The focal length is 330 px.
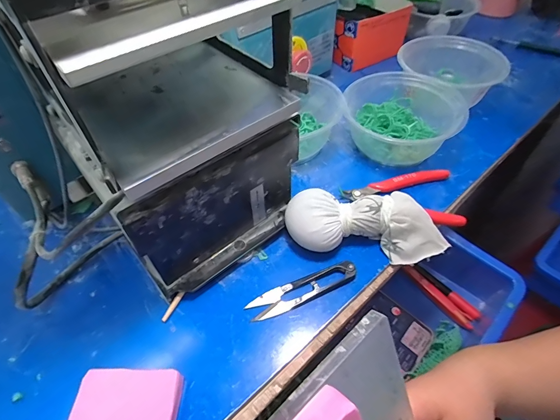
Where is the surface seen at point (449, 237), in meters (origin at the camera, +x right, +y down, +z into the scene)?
(0.208, 0.034, 0.409)

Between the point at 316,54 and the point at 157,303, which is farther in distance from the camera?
the point at 316,54

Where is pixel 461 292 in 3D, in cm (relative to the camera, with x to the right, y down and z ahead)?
(24.4, 11.1, 44.7)

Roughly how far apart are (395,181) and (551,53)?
1.392ft

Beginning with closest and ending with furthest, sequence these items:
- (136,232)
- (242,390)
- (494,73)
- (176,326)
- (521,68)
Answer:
(136,232)
(242,390)
(176,326)
(494,73)
(521,68)

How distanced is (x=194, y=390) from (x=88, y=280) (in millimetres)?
151

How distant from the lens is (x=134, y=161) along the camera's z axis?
203mm

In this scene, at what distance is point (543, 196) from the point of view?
0.89m

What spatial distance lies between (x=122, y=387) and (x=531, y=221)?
1.08 meters

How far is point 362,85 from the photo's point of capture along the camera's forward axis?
0.42 metres

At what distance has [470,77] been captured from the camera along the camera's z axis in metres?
0.48

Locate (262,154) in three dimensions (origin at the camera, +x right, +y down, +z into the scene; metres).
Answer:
(-0.014, -0.045, 0.269)

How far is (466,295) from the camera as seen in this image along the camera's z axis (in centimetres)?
44.2

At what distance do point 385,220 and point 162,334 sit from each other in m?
0.22

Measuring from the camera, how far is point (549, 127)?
74.2cm

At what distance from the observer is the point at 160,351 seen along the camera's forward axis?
0.28m

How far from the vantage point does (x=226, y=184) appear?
0.26m

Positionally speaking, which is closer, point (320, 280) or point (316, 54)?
point (320, 280)

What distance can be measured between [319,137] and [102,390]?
0.33 meters

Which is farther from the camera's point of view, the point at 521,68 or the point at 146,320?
the point at 521,68

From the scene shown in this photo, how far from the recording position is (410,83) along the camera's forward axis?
425mm

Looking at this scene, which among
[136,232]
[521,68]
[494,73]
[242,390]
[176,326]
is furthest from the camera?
[521,68]

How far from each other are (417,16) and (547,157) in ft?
1.74
